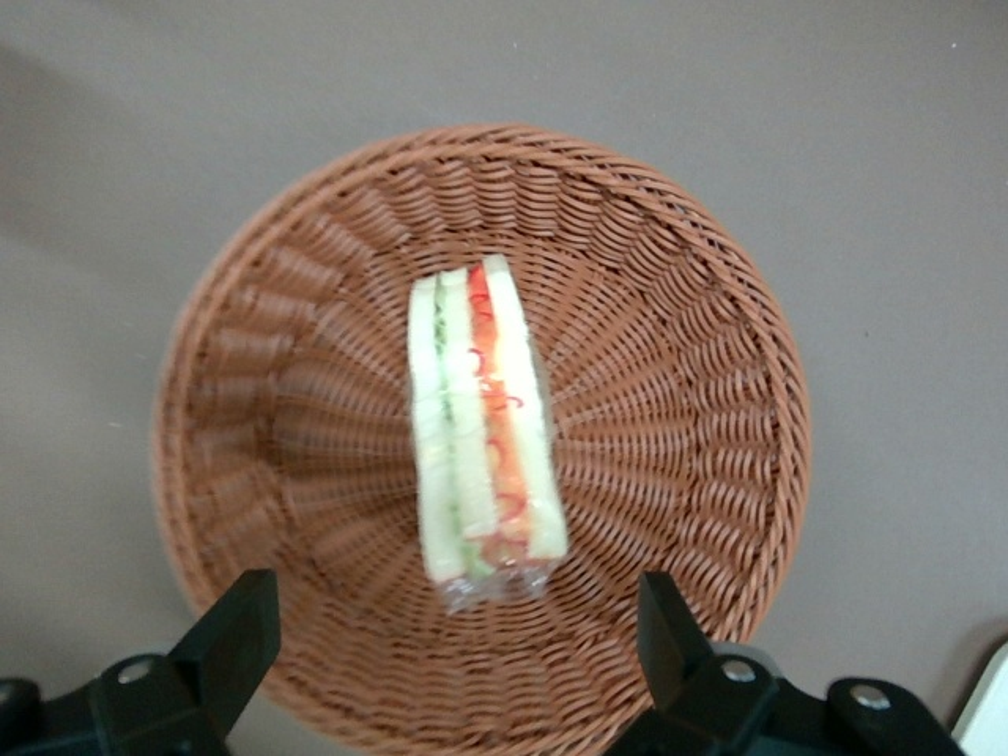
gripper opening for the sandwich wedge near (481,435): 50 mm
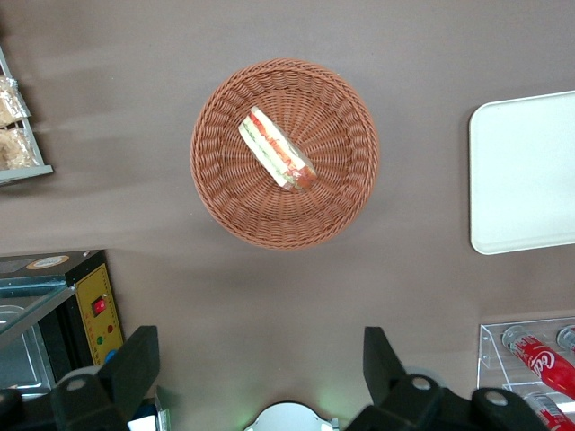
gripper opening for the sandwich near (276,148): 52 mm
